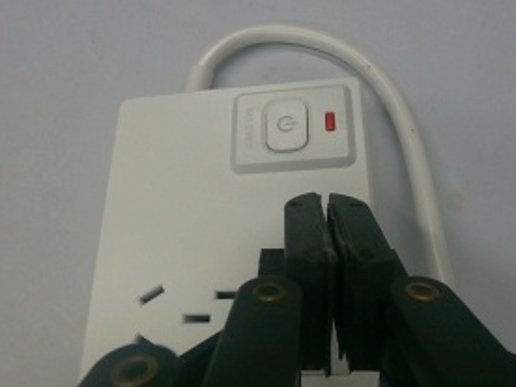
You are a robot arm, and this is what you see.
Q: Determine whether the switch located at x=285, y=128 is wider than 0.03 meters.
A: No.
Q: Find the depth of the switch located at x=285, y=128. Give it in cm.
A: About 12.8 centimeters from the camera.
